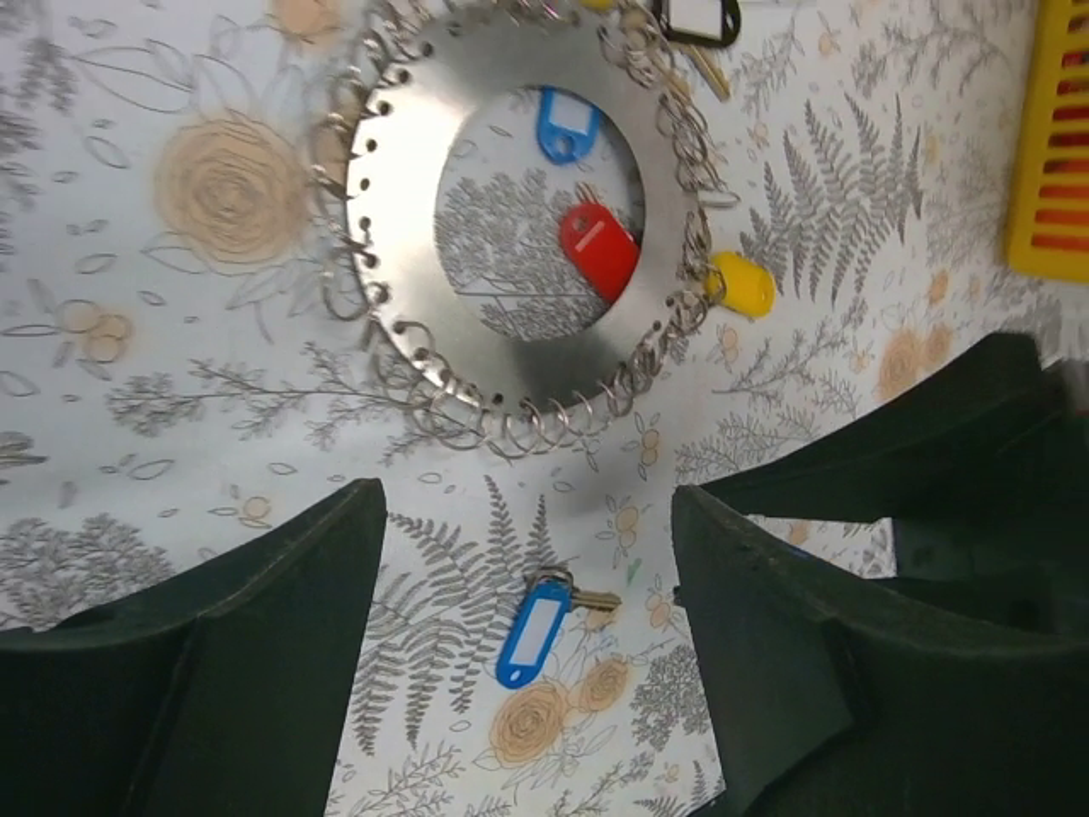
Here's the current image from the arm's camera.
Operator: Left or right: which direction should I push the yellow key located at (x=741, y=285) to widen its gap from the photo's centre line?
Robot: right
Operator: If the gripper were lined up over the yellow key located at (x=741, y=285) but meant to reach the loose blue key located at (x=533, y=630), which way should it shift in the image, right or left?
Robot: left
